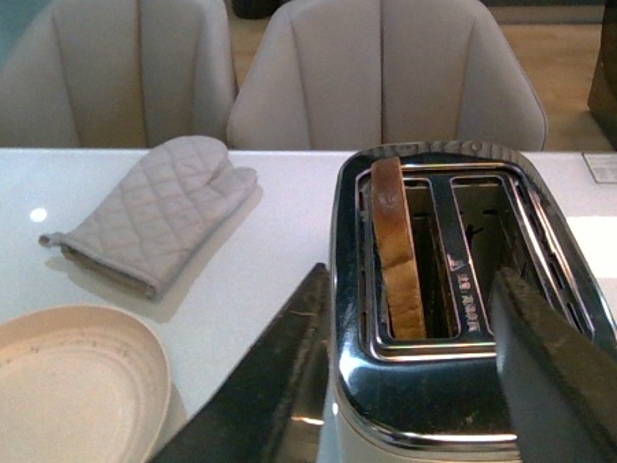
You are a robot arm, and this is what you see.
Where do I need to move, side to side and up and down, to be pointing at the toaster? 39 millimeters right, 152 millimeters down
Would the toaster remain out ahead of the end effector after it moves 200 millimeters forward? (yes/no) no
Depth estimate for the bread, please. about 298 millimeters
